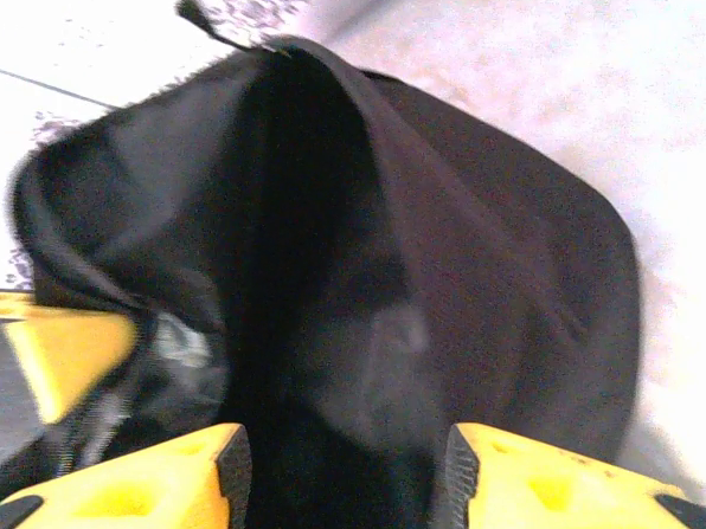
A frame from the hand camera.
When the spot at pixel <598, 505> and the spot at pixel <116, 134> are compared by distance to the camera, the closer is the spot at pixel <598, 505>.
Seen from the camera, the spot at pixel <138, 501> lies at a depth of 71 millimetres.
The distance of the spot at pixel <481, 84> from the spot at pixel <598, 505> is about 317 millimetres.
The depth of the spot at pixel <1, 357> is 141 millimetres.
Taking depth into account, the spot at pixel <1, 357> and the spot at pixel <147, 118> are 101 millimetres apart.
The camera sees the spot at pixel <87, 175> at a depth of 174 millimetres.
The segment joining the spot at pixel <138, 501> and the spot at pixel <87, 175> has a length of 142 millimetres.
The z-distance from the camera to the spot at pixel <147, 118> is 184 millimetres.
